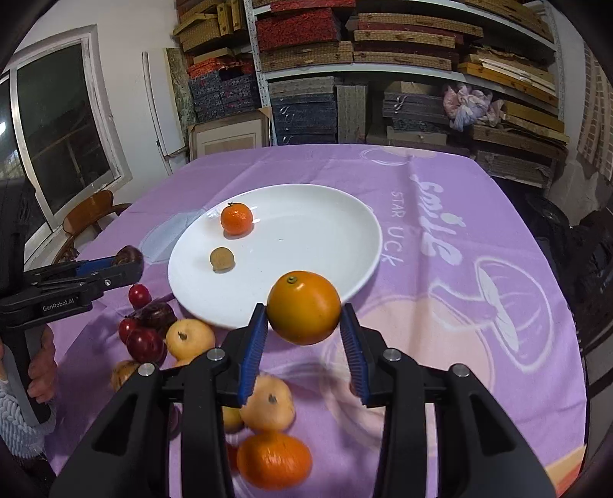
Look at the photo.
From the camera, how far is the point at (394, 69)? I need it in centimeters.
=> 88.0 centimeters.
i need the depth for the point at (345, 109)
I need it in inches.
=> 45.1 inches.
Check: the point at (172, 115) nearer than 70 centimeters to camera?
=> No.
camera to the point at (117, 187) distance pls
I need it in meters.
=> 1.058 meters.
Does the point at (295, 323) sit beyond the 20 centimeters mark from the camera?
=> No.
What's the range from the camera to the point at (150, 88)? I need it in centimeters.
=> 100.3 centimeters.
